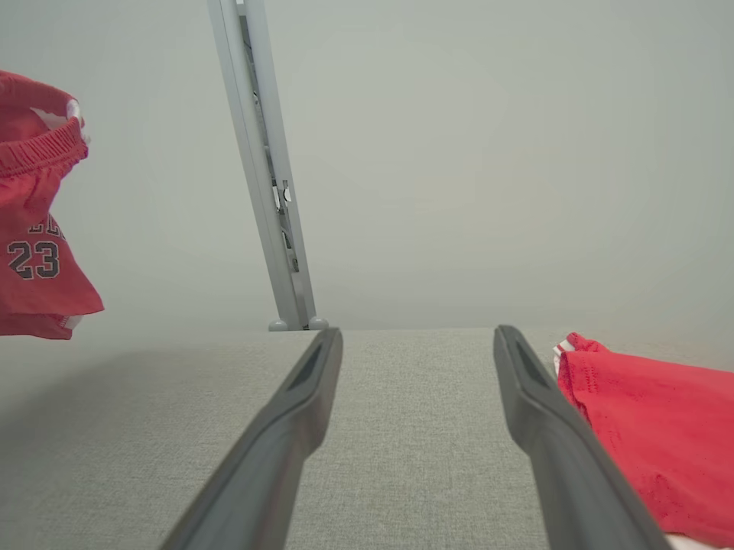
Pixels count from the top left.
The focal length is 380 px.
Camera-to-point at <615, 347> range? It's about 353 mm away.
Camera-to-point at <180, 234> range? It's about 729 mm away.
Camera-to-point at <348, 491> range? It's about 222 mm away.
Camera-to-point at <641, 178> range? It's about 569 mm away.
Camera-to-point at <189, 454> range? It's about 268 mm away.
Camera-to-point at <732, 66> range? It's about 495 mm away.
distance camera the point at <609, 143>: About 563 mm from the camera.
